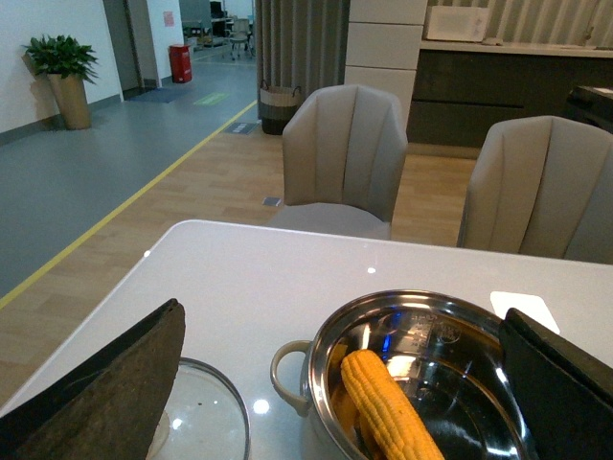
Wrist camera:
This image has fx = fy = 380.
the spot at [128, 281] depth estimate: 68cm.
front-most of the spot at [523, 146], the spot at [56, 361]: The spot at [56, 361].
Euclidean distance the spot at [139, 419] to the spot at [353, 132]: 151cm.
